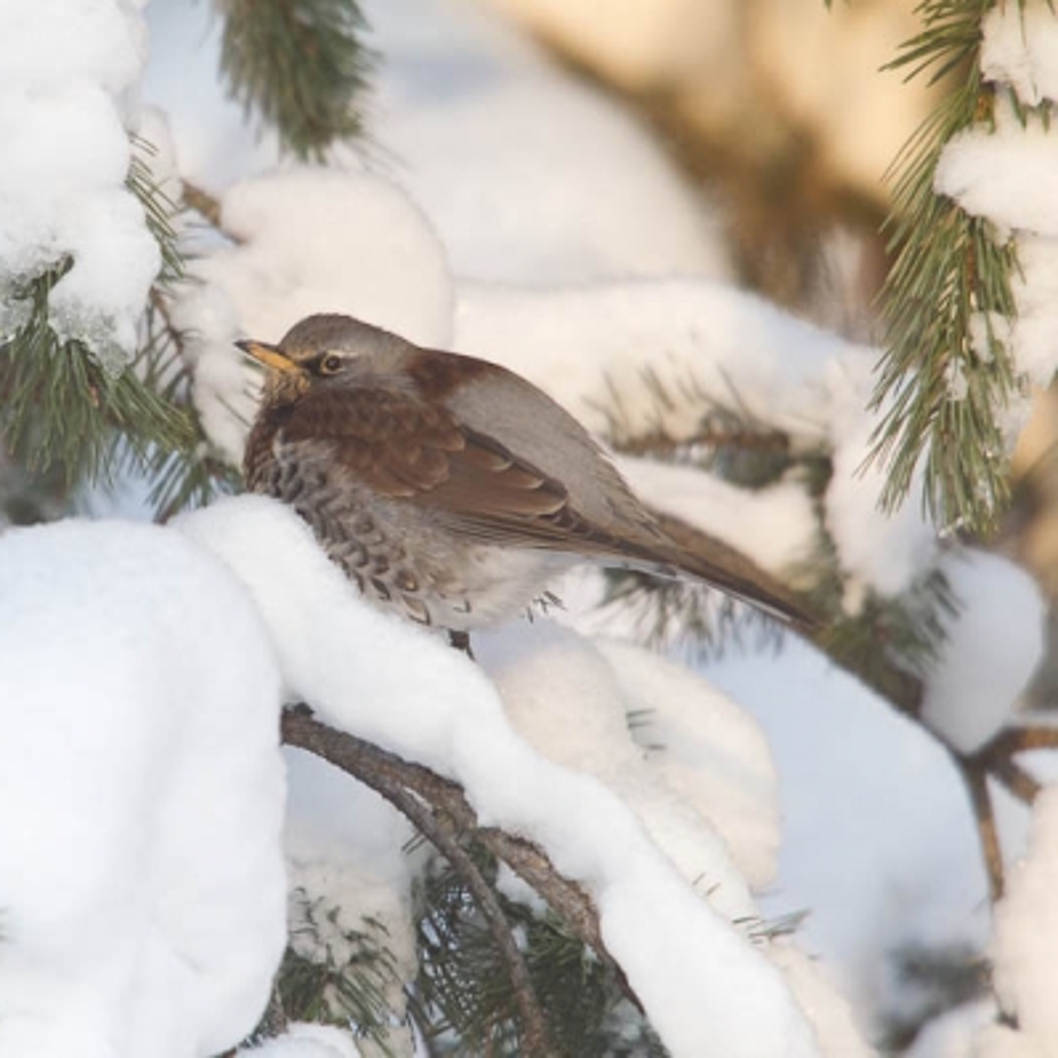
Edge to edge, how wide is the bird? 10.3 cm
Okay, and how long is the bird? 24.9 cm
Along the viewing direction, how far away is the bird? 105.7 cm
